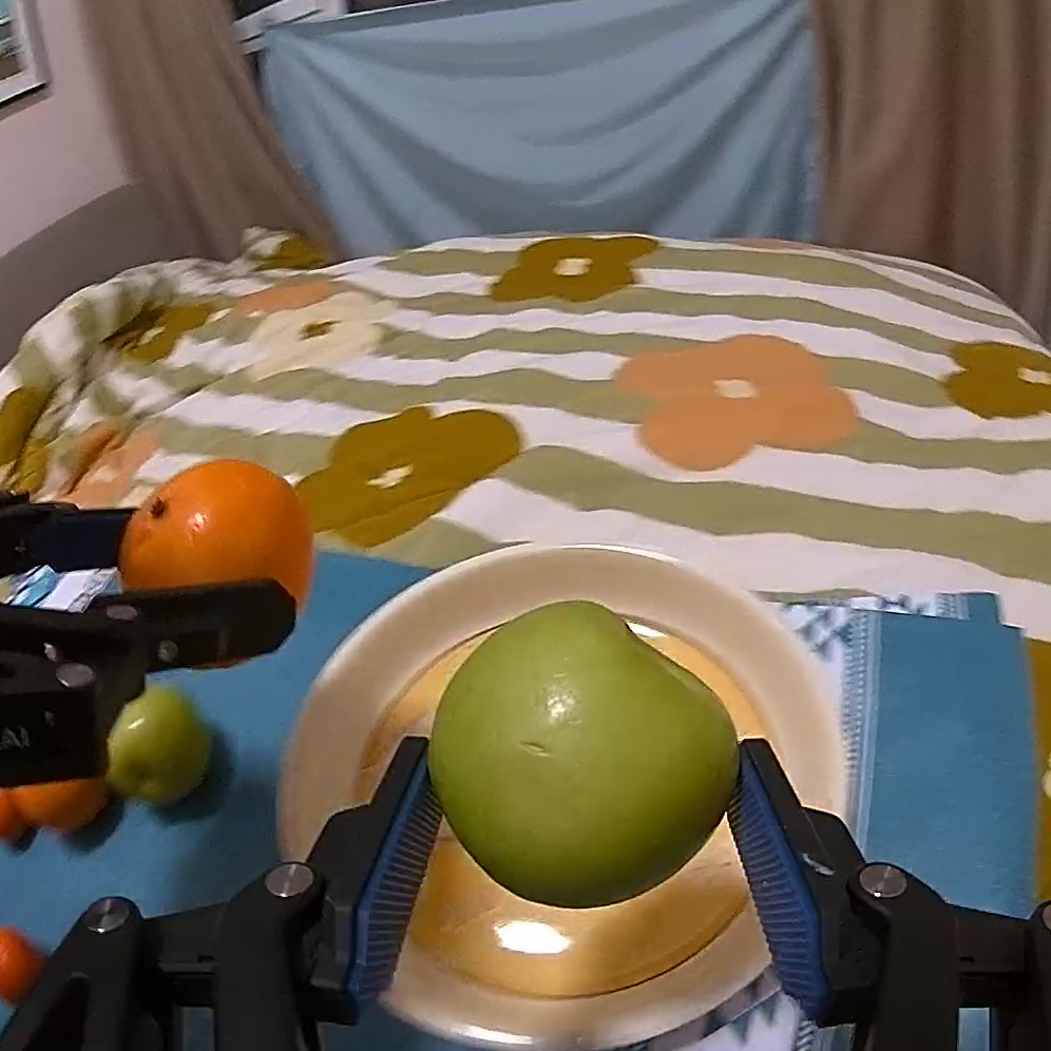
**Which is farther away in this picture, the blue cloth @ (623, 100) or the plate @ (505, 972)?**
blue cloth

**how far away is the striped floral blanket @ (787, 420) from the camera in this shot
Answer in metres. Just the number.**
0.681

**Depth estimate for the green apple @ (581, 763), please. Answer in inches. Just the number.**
3.7

